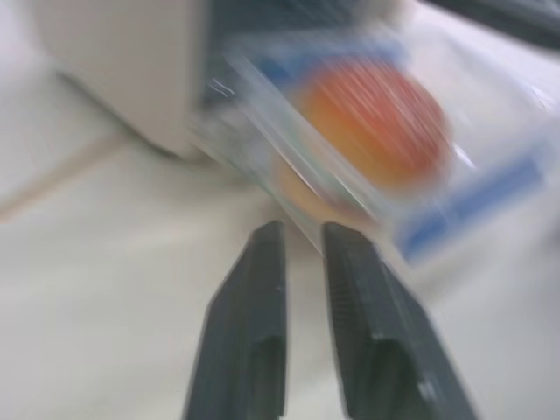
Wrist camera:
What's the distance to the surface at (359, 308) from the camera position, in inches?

2.4

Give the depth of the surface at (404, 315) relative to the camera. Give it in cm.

6.2

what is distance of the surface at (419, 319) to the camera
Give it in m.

0.062

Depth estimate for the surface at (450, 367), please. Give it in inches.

2.3

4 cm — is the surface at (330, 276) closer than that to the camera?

No.

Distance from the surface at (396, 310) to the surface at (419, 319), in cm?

0.5

